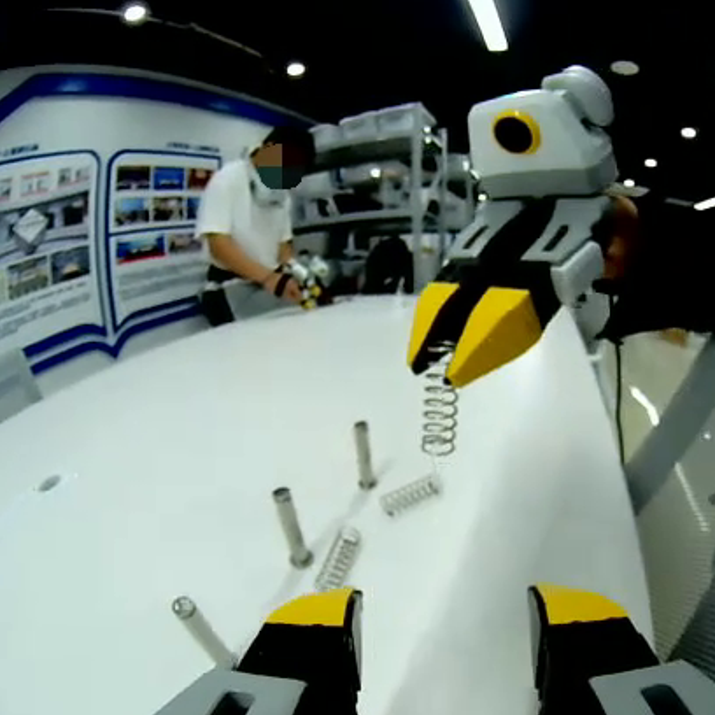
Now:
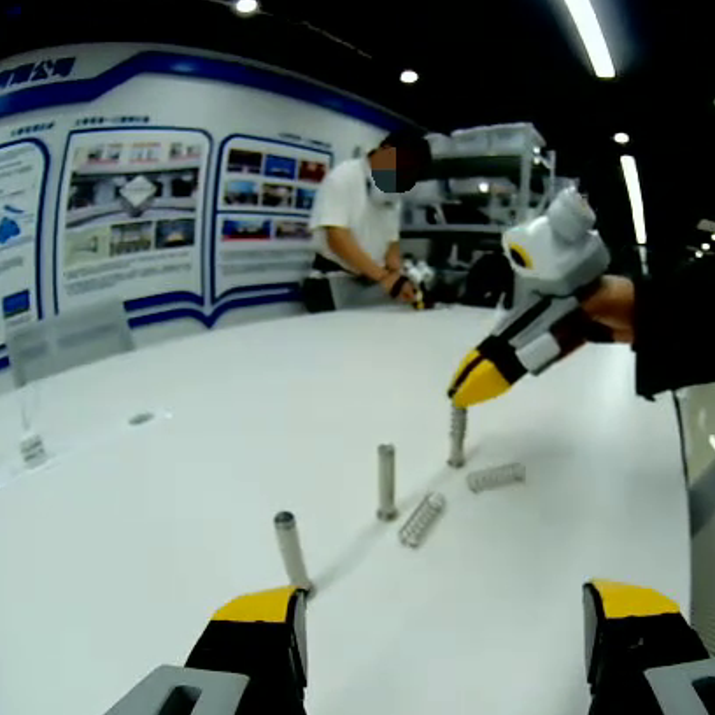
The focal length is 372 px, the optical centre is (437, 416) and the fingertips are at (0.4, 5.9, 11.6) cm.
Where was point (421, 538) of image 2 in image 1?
[344, 578]
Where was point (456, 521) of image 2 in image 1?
[376, 551]
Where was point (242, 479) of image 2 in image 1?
[152, 540]
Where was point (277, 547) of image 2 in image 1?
[186, 632]
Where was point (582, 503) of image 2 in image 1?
[510, 504]
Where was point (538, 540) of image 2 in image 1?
[467, 552]
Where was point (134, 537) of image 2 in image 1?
[65, 626]
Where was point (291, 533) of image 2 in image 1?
[195, 619]
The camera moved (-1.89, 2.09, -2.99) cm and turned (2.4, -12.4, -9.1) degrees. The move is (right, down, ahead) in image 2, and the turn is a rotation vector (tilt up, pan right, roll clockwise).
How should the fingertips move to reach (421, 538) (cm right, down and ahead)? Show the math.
Match in image 1: (344, 578)
Lens distortion: too large to triangulate
Estimated depth ≈ 25.0 cm
Right of the camera ≈ -1.1 cm
Down from the camera ≈ 8.5 cm
Offset = (right, down, depth) - fingertips = (-1.1, 8.5, 25.0) - (0.4, 5.9, 11.6) = (-1.5, 2.6, 13.4) cm
If I closed now, would that point be between the fingertips? no
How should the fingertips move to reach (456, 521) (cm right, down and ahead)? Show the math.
Match in image 1: (376, 551)
Lens distortion: too large to triangulate
Estimated depth ≈ 27.2 cm
Right of the camera ≈ 1.4 cm
Down from the camera ≈ 7.9 cm
Offset = (right, down, depth) - fingertips = (1.4, 7.9, 27.2) - (0.4, 5.9, 11.6) = (1.0, 2.0, 15.6) cm
If I closed now, would that point be between the fingertips? no
